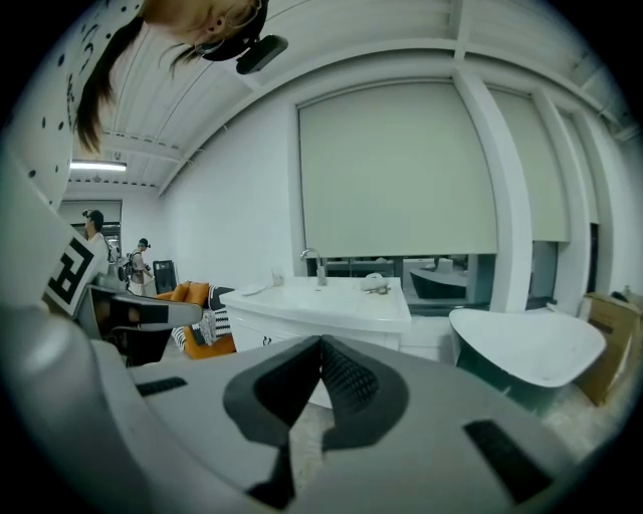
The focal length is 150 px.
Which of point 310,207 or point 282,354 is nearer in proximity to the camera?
point 282,354

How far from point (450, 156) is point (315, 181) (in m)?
1.083

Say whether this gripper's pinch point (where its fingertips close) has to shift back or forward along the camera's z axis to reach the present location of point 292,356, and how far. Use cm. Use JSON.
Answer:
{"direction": "back", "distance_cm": 3.0}

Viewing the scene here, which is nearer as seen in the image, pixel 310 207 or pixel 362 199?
pixel 362 199

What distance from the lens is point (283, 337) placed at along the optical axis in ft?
2.265

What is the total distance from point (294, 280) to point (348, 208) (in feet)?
2.273

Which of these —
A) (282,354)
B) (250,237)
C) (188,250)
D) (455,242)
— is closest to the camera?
(282,354)

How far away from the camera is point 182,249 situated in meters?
2.073

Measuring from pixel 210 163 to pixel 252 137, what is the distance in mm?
857

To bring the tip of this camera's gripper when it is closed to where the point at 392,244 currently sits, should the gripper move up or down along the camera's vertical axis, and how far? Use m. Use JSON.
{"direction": "up", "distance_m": 0.148}

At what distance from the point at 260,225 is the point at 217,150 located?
4.616 ft

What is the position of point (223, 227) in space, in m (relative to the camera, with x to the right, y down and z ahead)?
(-1.118, -0.337, 1.496)

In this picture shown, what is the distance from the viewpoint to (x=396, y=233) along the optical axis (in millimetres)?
1020

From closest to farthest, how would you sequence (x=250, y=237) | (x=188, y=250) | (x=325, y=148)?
1. (x=325, y=148)
2. (x=250, y=237)
3. (x=188, y=250)

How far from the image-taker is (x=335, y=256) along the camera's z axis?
1216 mm

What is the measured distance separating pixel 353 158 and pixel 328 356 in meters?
1.323

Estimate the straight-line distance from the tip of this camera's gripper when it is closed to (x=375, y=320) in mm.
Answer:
452

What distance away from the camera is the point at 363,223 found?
1.104 m

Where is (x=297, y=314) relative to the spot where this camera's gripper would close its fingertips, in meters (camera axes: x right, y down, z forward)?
(-0.101, 0.184, 0.494)

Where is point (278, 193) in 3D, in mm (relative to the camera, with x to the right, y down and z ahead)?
(-370, -529, 1164)

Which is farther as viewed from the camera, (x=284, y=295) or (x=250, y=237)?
(x=250, y=237)

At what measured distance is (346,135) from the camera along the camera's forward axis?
1065mm

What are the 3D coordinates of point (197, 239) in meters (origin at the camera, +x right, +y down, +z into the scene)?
(-1.803, -0.259, 1.791)

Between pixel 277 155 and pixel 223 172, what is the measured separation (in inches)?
33.03

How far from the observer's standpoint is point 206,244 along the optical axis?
1685 mm

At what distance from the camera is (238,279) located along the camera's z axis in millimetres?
1464

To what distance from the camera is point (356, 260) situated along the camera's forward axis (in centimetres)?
173.6
